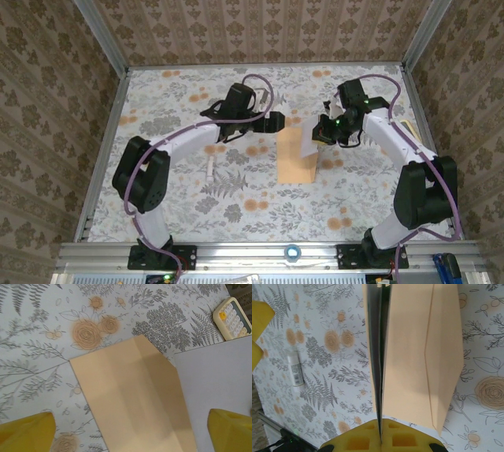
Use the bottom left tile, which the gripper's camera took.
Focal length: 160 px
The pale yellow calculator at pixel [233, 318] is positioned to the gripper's right.
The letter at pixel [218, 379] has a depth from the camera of 17 centimeters.
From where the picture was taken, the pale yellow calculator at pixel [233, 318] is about 42 centimeters away.
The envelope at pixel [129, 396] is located 15 centimeters from the end effector's fingertips.
